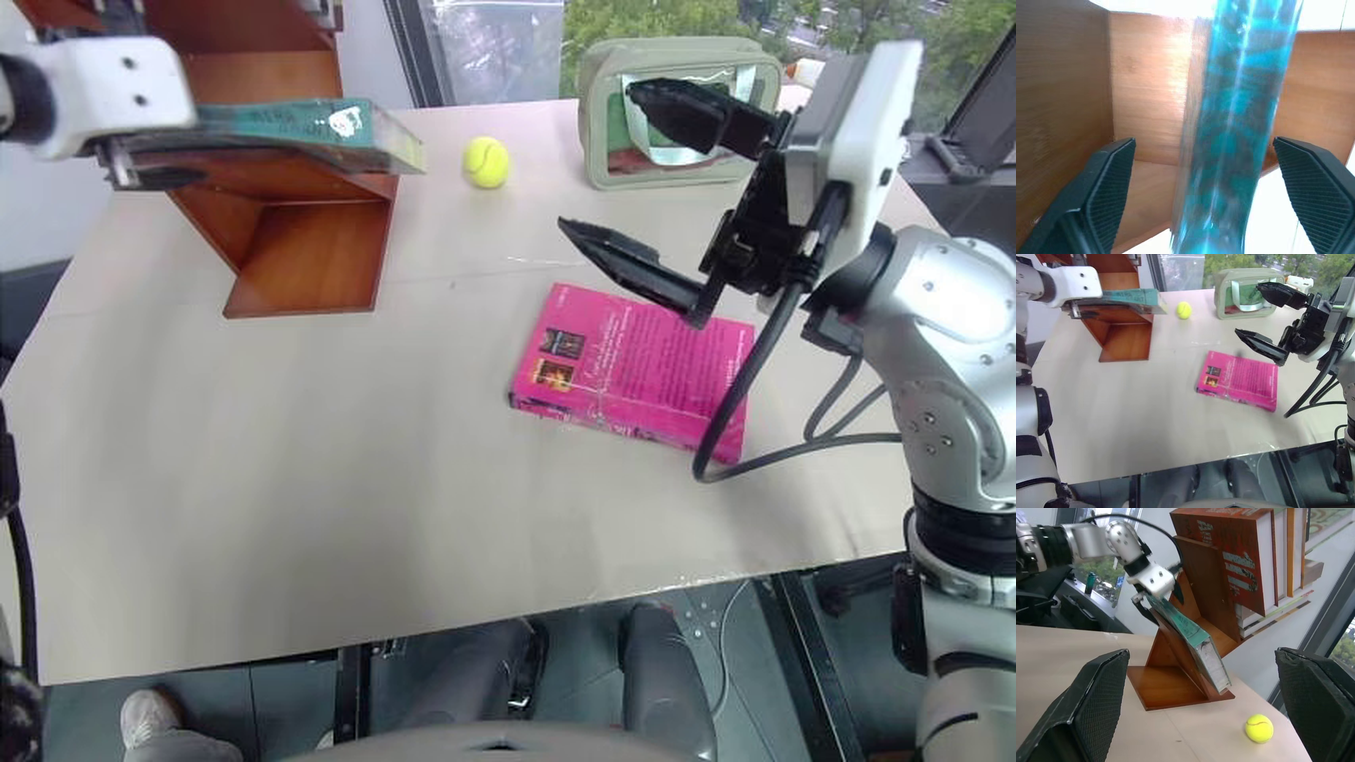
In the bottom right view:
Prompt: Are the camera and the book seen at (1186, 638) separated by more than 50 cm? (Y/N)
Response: N

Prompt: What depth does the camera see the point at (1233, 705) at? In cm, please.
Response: 58 cm

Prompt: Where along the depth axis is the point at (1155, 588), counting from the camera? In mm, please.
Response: 341 mm

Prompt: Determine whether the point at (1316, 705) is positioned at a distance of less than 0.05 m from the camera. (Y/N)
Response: N

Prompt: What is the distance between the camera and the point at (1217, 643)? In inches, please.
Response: 21 in

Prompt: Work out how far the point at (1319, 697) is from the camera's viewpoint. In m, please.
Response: 0.07 m

